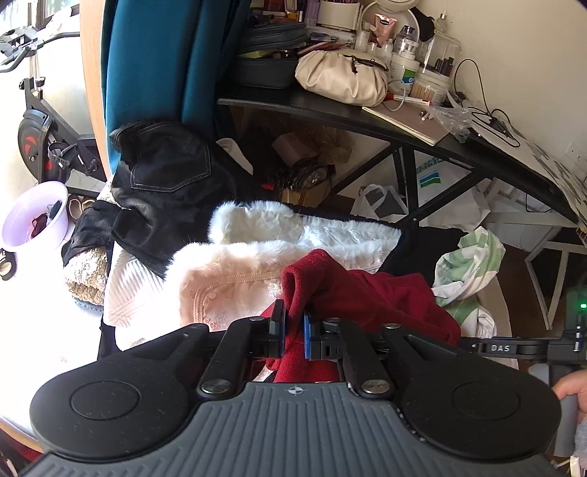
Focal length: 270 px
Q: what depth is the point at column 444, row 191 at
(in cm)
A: 62 cm
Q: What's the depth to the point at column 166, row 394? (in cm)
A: 5 cm
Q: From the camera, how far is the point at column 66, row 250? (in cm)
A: 31 cm
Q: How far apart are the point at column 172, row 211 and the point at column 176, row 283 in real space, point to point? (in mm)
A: 118 mm
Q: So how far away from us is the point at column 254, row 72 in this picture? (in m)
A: 0.48 m
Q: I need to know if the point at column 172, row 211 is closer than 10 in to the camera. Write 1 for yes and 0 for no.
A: 0
